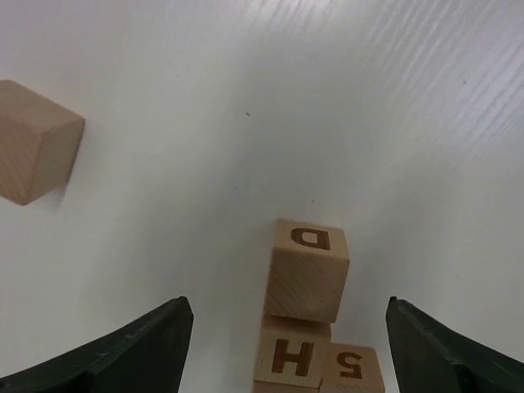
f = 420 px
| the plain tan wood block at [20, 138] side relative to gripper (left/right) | left |
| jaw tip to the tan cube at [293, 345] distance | 30 millimeters |
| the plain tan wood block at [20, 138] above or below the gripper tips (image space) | above |
